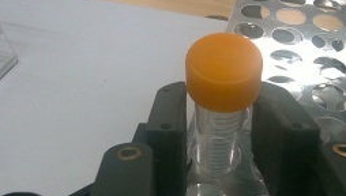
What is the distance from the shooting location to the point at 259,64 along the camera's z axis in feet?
0.22

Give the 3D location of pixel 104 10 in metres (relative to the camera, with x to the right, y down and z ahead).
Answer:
(-0.075, -0.096, 0.337)

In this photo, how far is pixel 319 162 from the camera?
0.223 ft

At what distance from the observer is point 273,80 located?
0.15m

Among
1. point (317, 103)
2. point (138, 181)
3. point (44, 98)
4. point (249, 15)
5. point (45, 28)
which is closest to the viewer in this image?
point (138, 181)

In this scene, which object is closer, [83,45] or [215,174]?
[215,174]

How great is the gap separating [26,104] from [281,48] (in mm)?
196

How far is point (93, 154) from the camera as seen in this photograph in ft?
0.69

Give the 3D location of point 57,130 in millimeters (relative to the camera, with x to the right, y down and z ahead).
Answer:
(-84, 24, 225)

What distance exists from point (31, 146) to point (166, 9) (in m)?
0.23

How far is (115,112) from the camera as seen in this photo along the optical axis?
0.23 metres

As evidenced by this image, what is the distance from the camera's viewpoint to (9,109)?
241mm

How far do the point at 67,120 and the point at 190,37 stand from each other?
14.3cm

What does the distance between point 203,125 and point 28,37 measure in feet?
0.91

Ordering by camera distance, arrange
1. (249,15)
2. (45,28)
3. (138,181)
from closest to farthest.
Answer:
(138,181) → (249,15) → (45,28)

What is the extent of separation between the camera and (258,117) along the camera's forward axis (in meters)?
0.09

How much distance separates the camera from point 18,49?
0.29 m

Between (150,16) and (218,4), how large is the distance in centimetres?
10.4

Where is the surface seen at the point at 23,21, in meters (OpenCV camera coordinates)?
(-0.155, -0.080, 0.326)

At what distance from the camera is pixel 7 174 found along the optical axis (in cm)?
20.1

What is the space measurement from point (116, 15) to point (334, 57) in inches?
9.31

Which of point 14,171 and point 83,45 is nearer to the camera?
point 14,171

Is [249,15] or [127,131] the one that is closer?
[249,15]
